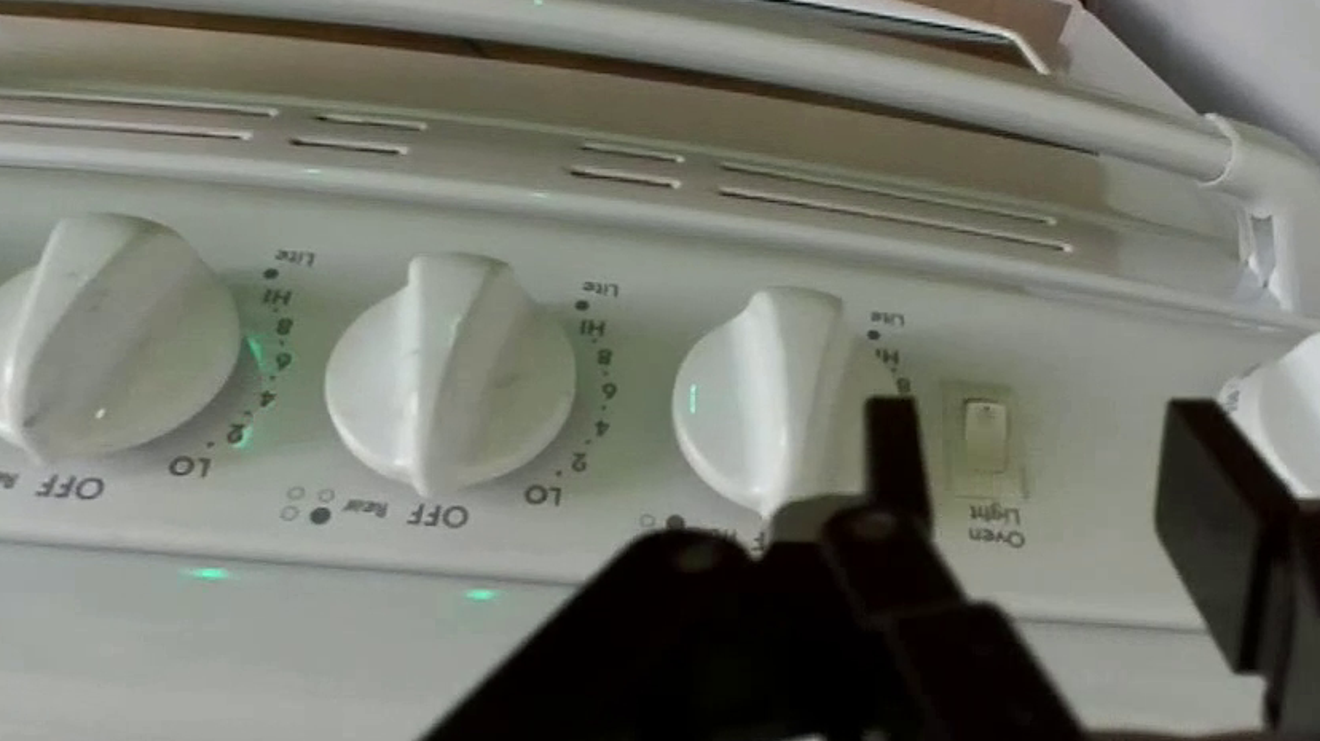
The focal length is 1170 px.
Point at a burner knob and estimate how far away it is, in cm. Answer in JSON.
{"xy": [783, 372], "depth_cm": 23.9}
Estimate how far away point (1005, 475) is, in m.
0.267
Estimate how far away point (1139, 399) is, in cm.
28.9
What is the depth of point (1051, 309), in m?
0.307
